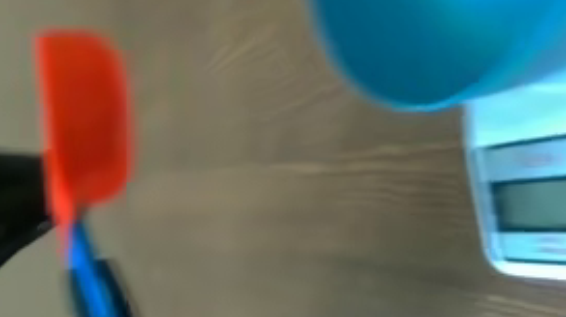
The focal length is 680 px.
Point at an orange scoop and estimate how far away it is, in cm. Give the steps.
Position in the image: (79, 65)
Edges: (78, 31), (93, 204)
Span in the image = sqrt((93 - 78)^2 + (204 - 31)^2) = 174 px
Real span ≈ 5.7 cm
Depth = focal length * real span / span in the image = 680 * 5.7 / 174 = 22.3 cm
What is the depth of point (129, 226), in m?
0.955
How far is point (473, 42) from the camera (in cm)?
29.3
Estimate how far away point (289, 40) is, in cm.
54.1
